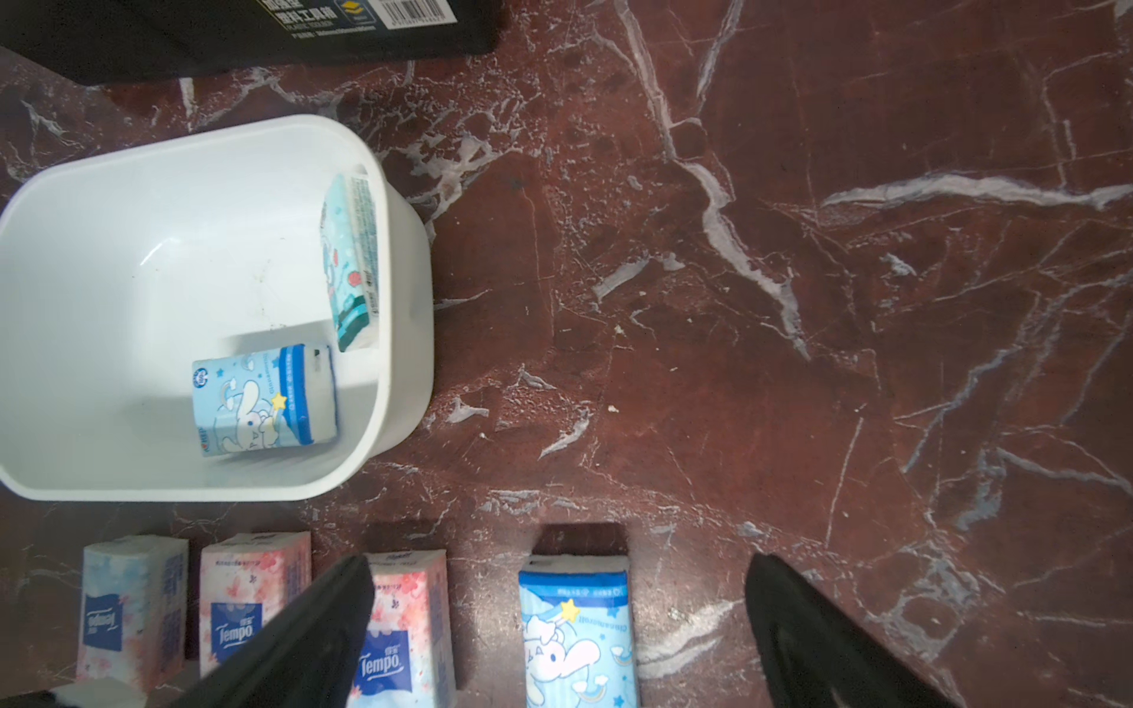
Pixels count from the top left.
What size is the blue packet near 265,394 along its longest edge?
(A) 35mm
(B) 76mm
(B) 76mm
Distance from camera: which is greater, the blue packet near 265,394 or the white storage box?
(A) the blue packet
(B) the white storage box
(B) the white storage box
